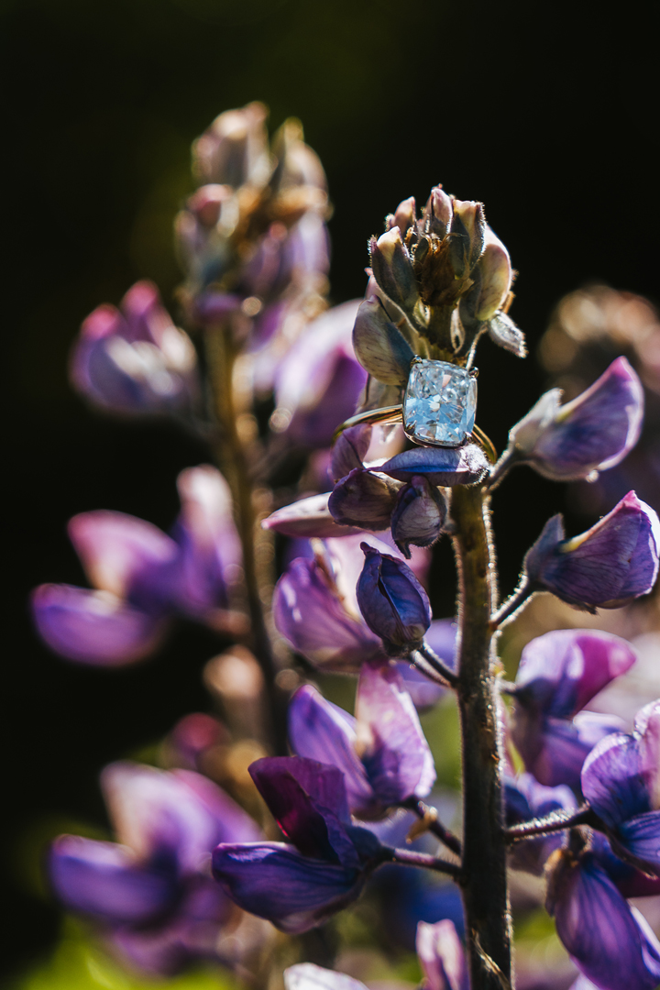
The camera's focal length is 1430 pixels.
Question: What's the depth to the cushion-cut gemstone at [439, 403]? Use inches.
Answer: 6 in.

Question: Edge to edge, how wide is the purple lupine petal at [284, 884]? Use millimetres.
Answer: Roughly 9 mm.

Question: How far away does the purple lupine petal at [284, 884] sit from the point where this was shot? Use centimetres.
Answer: I'd estimate 15 cm.

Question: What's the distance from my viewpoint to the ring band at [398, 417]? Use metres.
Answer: Maybe 0.15 m.

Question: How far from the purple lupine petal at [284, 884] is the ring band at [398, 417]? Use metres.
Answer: My estimate is 0.05 m.

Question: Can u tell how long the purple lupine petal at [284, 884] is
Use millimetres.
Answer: It comes to about 16 mm.

